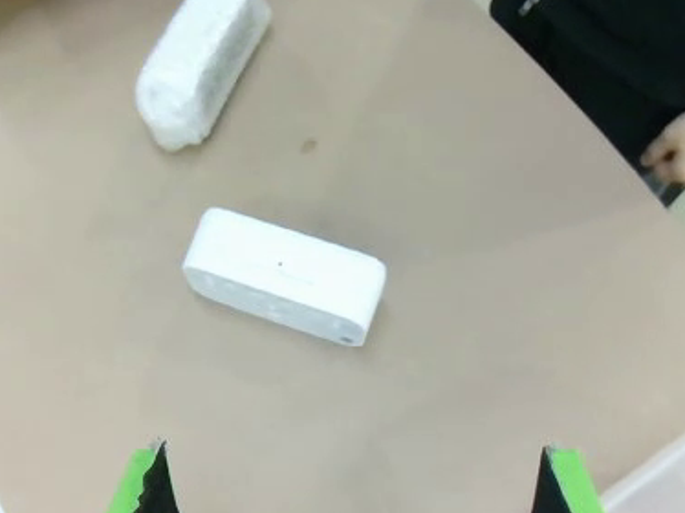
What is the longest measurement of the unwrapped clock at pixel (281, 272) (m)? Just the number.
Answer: 0.133
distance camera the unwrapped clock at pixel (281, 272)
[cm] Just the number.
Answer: 43.5
